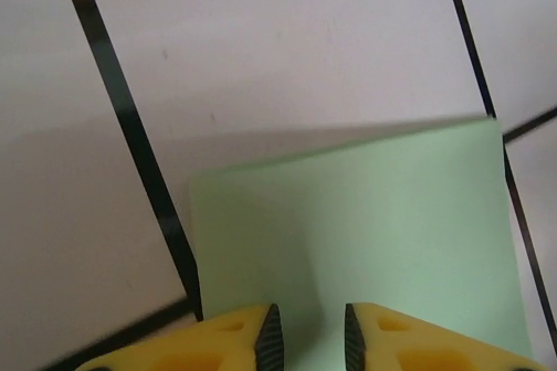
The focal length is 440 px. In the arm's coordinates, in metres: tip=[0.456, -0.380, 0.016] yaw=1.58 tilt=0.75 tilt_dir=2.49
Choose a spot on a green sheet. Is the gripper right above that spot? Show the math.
Green sheet: at (372, 228)
Spot straight below the gripper: (298, 316)
Error right in the picture ~ 0.020 m
Error up in the picture ~ 0.019 m
Picture right, in the arm's axes = (cos(yaw), sin(yaw)) = (cos(1.58), sin(1.58)) = (-0.009, 1.000)
Picture up, in the arm's axes = (-sin(yaw), cos(yaw)) = (-1.000, -0.009)
Move = error right * picture right + error up * picture up = 0.020 * (-0.009, 1.000) + 0.019 * (-1.000, -0.009) = (-0.019, 0.020) m
Target = tip + move = (0.456, -0.380) + (-0.019, 0.020) = (0.437, -0.360) m
Length of the move = sqrt((-0.019)**2 + 0.020**2) = 0.028 m
Lined up (within 0.02 m)? 0.028 >= 0.02, so no
